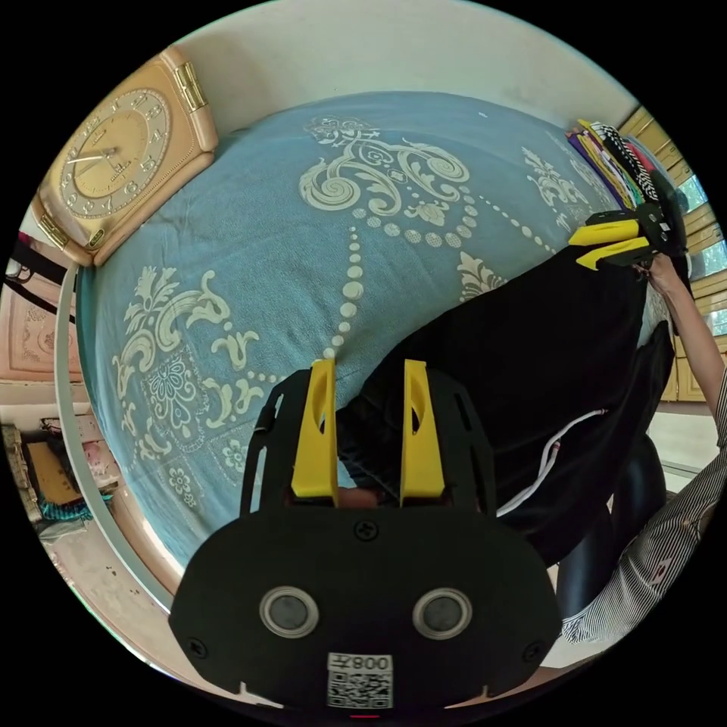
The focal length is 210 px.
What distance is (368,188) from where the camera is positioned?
181 mm

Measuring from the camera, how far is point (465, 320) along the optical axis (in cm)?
17.7

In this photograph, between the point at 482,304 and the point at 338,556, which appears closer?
the point at 338,556

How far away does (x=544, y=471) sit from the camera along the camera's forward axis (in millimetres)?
157

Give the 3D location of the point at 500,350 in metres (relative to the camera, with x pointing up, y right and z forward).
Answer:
(0.018, 0.123, 0.173)

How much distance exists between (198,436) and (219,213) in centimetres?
25.2

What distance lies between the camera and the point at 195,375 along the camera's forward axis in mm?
171

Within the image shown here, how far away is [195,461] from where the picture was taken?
16.7cm

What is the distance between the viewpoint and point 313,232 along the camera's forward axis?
0.18 metres

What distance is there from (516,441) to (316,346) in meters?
0.21

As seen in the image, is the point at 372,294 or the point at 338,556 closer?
the point at 338,556

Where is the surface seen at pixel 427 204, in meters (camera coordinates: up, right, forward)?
(0.178, 0.065, 0.183)

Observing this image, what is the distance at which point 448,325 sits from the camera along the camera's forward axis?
17.6cm

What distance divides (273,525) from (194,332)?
0.21 m

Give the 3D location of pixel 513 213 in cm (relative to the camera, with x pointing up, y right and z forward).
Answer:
(19.9, 18.5, 18.6)

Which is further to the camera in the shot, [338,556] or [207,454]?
[207,454]

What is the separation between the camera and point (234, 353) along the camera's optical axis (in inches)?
6.81

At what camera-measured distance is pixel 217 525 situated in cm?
16.3

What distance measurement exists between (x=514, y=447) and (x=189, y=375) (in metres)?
0.33

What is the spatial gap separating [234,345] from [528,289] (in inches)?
11.70

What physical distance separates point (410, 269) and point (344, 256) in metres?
0.06
